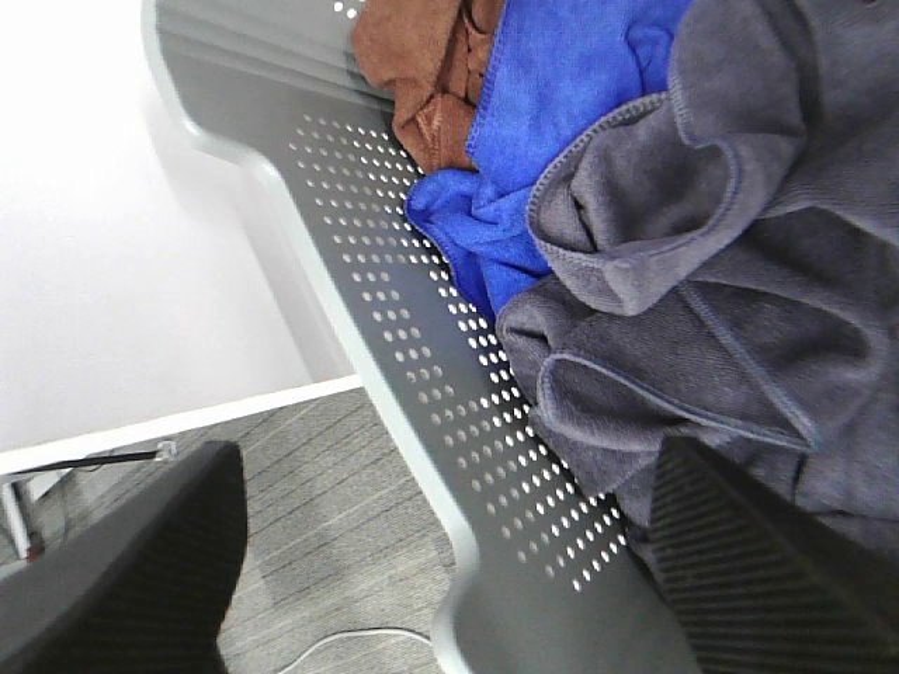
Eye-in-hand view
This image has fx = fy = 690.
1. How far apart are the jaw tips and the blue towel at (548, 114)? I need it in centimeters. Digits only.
25.6
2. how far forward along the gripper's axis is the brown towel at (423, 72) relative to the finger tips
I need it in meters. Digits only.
0.279
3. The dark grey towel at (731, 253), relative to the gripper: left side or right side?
right
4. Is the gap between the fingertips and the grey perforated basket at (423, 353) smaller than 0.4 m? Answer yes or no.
yes
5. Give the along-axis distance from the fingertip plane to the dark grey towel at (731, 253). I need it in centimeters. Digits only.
15.6
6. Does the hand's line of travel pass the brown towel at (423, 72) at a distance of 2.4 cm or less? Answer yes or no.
no
